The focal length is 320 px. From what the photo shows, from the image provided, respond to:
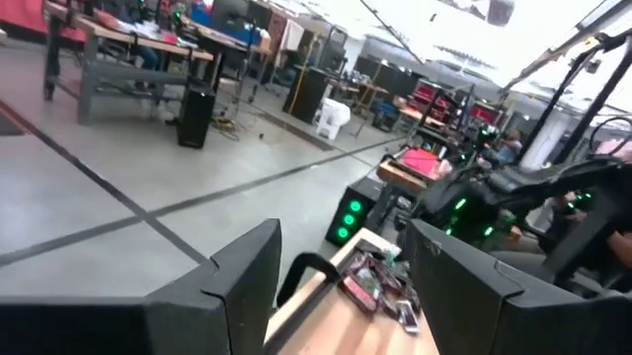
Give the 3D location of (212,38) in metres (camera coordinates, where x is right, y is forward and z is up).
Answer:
(-1.264, 3.821, 1.700)

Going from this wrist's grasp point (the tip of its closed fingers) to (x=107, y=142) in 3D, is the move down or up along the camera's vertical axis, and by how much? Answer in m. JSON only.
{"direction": "up", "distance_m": 0.345}

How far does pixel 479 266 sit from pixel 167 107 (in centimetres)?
421.2

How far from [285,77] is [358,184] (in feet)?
13.566

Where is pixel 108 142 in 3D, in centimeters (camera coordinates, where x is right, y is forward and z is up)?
(-181.2, 273.8, 32.7)

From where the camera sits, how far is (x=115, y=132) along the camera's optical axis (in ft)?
9.639

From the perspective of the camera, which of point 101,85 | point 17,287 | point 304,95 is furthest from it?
point 304,95

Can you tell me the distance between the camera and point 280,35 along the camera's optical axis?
5608mm

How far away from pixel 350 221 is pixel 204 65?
8.903 feet

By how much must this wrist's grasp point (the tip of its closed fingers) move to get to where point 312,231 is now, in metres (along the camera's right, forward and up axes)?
(-0.056, 2.545, -0.403)

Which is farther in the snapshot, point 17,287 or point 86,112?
point 86,112

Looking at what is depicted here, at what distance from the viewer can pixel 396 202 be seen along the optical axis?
302.2 centimetres

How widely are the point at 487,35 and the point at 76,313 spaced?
19.500 feet

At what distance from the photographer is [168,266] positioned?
1.730m

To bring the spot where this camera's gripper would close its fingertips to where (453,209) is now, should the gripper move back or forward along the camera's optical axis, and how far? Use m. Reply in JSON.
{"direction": "forward", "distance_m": 0.383}

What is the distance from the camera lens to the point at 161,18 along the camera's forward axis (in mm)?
3570

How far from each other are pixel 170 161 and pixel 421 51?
4340mm

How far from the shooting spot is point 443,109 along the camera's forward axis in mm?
3685

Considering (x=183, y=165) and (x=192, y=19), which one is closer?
(x=183, y=165)

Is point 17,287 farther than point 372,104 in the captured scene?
No

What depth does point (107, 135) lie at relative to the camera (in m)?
2.841

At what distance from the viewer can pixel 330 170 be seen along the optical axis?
4.246 m

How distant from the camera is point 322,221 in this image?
113.42 inches

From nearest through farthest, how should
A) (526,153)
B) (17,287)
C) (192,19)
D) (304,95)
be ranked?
(17,287) → (526,153) → (192,19) → (304,95)

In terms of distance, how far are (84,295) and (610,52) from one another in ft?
9.299

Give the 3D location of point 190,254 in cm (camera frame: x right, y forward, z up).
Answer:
(-75.3, 187.7, -44.0)

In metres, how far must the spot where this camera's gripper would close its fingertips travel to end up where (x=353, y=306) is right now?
0.563
